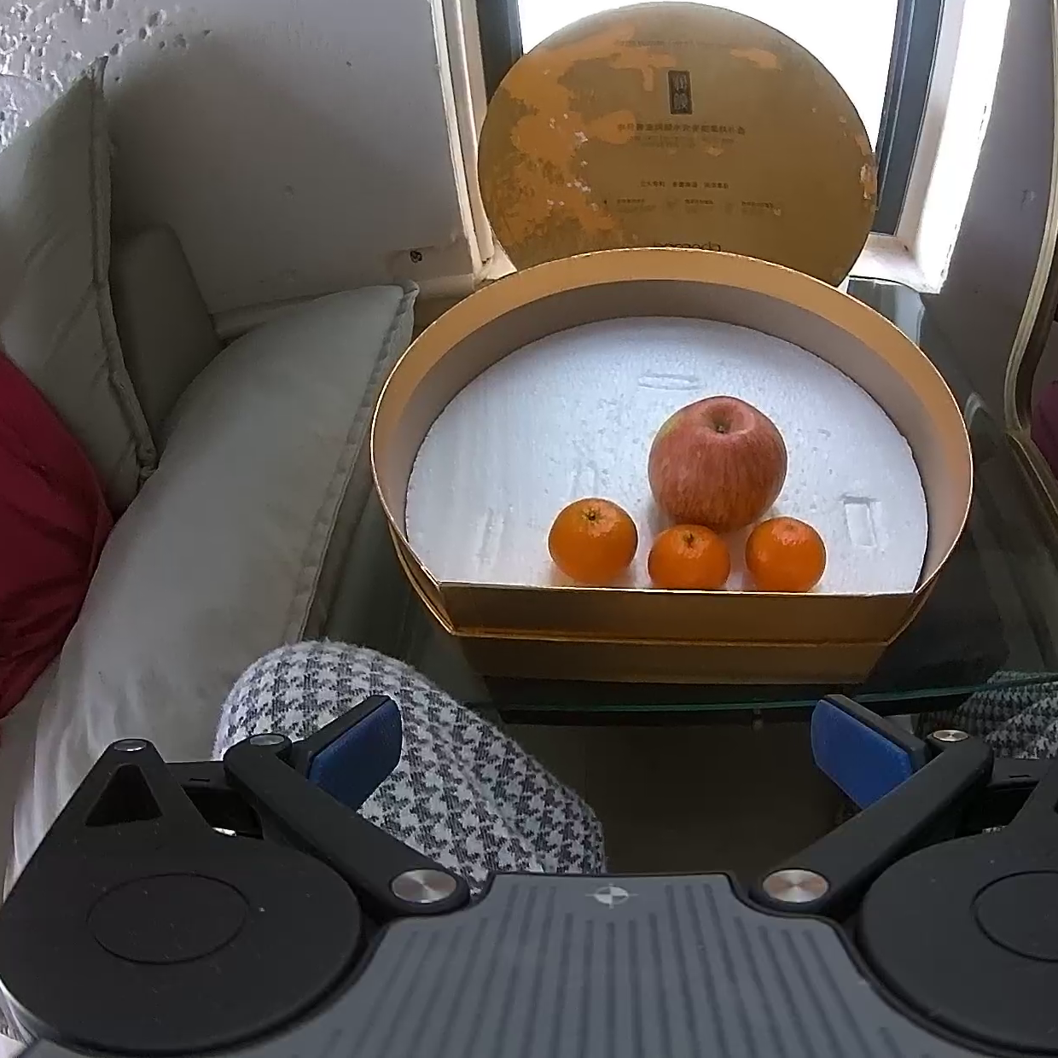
[request] How far does the gold box at (675, 615) sit from the pale sofa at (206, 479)? Answer in a sentence.
[reply] The distance from the pale sofa to the gold box is 37.2cm.
[request] The apple: how wide? Answer in a sentence.
[reply] In reality, the apple is 8.1cm wide.
[request] I'm trying to figure out if the apple or the gold box is closer to the camera. Which? Answer in a sentence.
[reply] Of the apple and the gold box, the shallower in depth is the gold box.
[request] Range to the pale sofa? Answer in a sentence.
[reply] From where the picture was taken, the pale sofa is about 41.6cm away.
